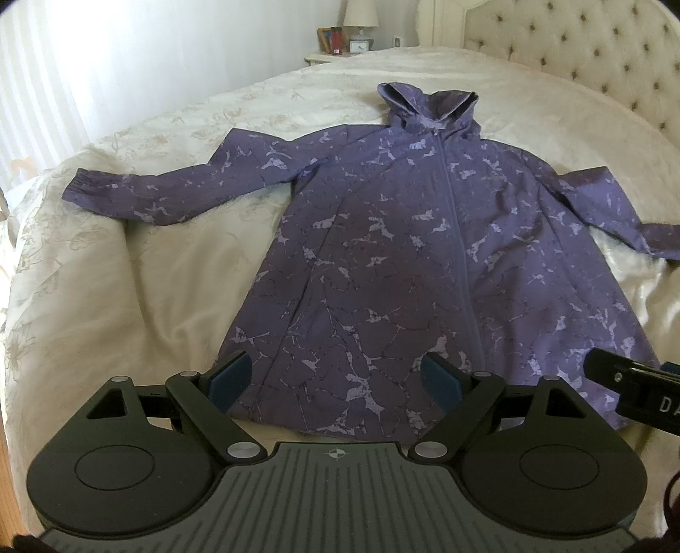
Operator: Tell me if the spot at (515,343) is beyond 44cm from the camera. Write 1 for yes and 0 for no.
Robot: 0
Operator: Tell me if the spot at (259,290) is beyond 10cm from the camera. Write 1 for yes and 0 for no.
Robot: 1
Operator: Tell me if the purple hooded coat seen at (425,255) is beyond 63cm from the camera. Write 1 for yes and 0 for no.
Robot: 0
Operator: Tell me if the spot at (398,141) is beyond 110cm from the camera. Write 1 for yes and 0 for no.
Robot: 0
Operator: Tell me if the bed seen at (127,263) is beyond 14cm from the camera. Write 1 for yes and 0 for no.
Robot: 1
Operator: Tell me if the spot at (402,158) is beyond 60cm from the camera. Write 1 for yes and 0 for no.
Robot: 0
